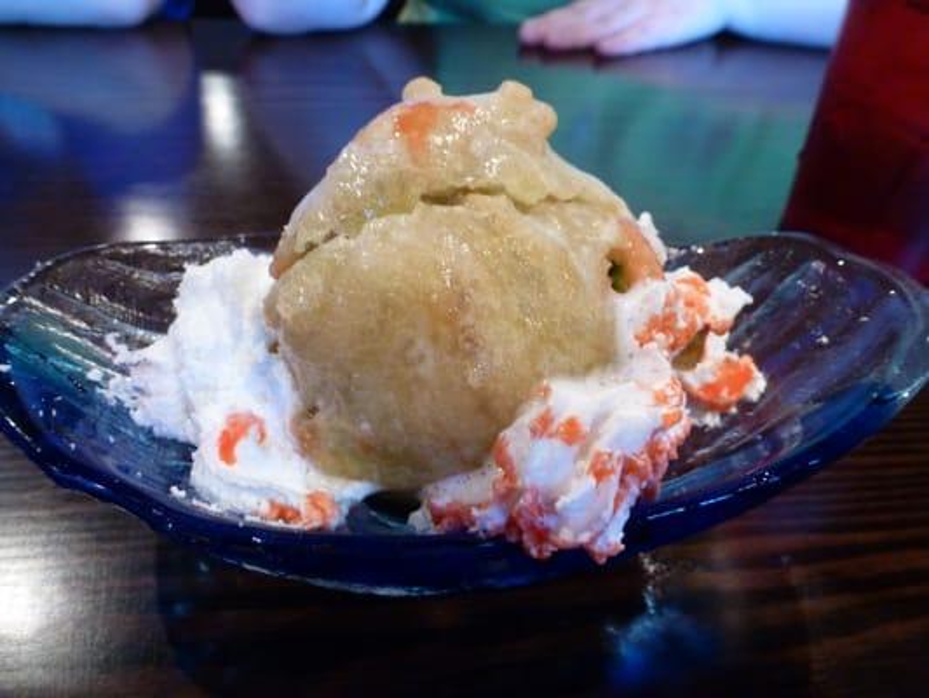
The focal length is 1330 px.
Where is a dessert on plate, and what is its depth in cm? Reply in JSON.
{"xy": [447, 341], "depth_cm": 27.8}
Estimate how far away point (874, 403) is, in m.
0.290
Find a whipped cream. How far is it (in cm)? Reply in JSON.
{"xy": [230, 400], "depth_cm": 29.4}
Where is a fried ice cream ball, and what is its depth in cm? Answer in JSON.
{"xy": [443, 285], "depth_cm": 27.8}
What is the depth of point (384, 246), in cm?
28.3
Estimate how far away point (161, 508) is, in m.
0.261
